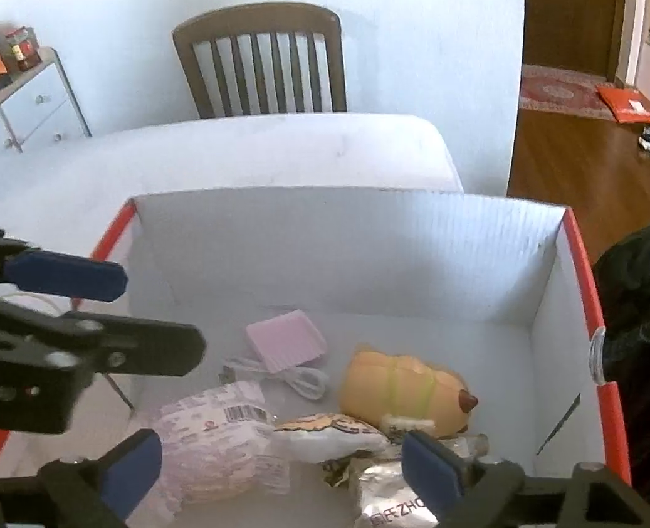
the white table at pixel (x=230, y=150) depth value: 54.2 centimetres
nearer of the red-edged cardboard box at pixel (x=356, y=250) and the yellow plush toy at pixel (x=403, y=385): The yellow plush toy
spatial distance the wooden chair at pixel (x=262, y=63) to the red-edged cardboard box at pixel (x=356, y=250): 104.4 centimetres
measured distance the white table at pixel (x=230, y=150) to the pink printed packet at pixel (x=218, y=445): 39.7 centimetres
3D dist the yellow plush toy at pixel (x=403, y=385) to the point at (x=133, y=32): 127.1 centimetres
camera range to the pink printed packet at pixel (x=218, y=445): 22.6 centimetres
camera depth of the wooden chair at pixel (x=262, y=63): 117.5 centimetres
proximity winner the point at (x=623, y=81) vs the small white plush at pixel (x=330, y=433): The small white plush at pixel (x=330, y=433)
